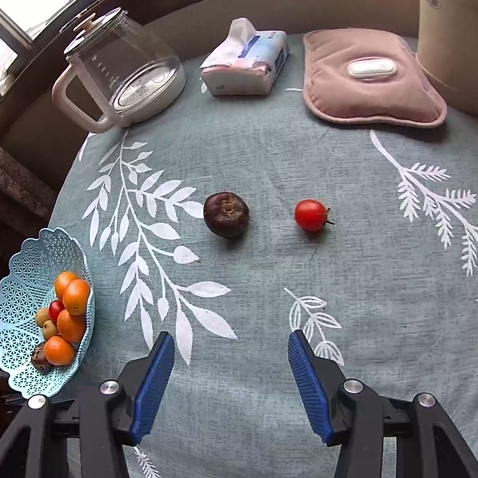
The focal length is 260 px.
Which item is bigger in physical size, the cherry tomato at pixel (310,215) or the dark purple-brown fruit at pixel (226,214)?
The dark purple-brown fruit.
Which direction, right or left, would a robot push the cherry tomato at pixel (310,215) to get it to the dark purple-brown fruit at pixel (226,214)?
Left.
